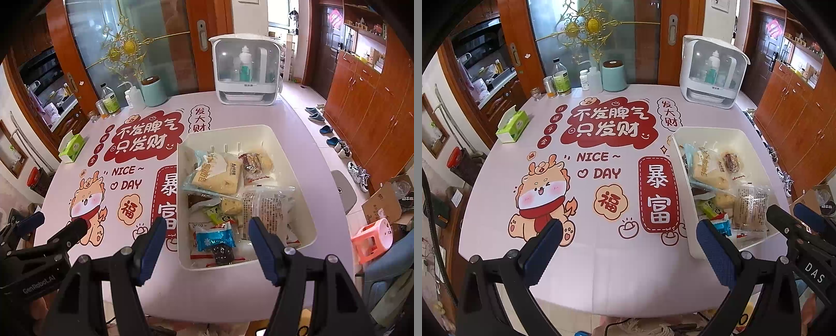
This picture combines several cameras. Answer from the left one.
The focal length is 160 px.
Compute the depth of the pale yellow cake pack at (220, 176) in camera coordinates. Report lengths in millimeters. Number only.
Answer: 326
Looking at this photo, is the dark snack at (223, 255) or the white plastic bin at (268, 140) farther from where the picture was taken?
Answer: white plastic bin
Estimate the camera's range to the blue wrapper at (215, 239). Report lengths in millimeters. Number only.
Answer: 266
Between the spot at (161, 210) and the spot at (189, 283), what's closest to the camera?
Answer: spot at (189, 283)
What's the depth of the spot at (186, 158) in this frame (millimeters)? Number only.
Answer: 410
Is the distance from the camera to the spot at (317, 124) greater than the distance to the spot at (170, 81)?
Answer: Yes
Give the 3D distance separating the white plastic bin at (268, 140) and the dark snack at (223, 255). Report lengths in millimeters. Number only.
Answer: 298
